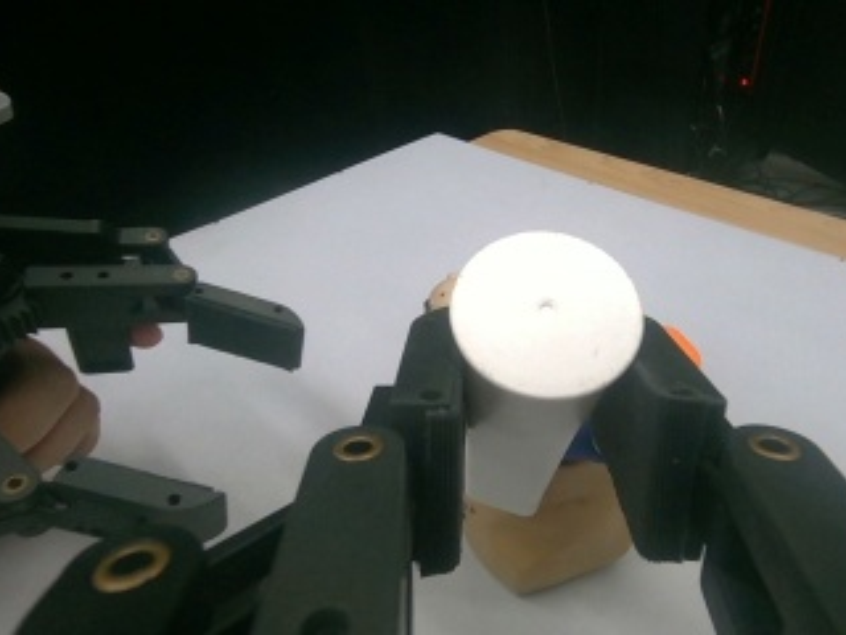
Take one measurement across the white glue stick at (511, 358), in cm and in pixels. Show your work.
Physical span ~ 2.3 cm
Endpoints: (451, 320), (589, 409)
Span in the image = sqrt((589 - 451)**2 + (409 - 320)**2) = 164 px
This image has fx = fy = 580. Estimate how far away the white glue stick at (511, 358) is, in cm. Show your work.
Depth = focal length * physical span / span in the image = 580 * 2.3 / 164 = 8.1 cm
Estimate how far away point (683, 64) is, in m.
1.401
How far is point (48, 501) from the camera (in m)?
0.143
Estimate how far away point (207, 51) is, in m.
0.956
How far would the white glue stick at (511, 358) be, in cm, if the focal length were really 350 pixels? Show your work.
Depth = focal length * physical span / span in the image = 350 * 2.3 / 164 = 4.9 cm
